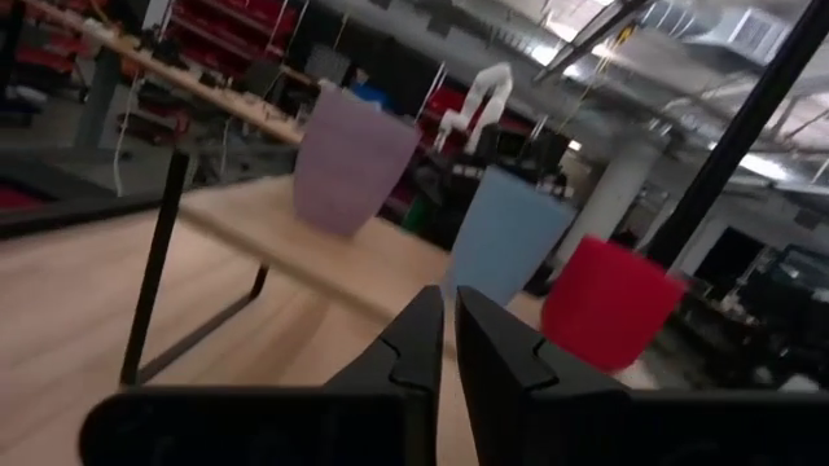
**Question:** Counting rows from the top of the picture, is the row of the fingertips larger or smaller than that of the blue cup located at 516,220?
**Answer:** Larger

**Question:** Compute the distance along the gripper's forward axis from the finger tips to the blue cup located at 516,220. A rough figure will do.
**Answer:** About 8 in

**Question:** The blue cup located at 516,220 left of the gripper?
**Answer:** No

